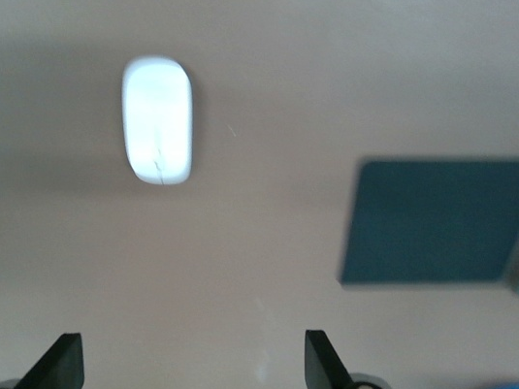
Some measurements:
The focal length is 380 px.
**Question:** How far forward, along the gripper's axis, is the mouse at 158,119 from the tips of the jaws? Measure in cm. Reply in plain English.
**Answer:** Approximately 19.3 centimetres.

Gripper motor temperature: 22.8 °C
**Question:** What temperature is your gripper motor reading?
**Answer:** 22.8 °C

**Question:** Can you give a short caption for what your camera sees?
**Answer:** Items on a plain tabletop below a gripper

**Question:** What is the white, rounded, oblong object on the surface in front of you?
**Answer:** A computer mouse

**Question:** Say whether the arm needs to shift left or right to align with the mouse at 158,119. Reply in plain English.
**Answer:** left

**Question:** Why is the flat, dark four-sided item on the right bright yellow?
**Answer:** It isn't yellow; it's dark teal

